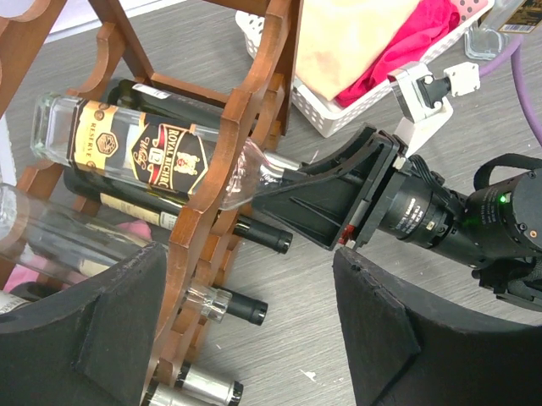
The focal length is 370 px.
i need the depth for point (306, 30)
Round it.
Answer: 49 cm from the camera.
what is distance of point (102, 43) to the camera
Round it.
Answer: Roughly 41 cm.
Determine the distance from point (102, 43) to point (62, 258). Round it.
Answer: Roughly 25 cm in a straight line.
Which one is closer up, point (162, 101) or point (34, 139)?
Answer: Going with point (34, 139).
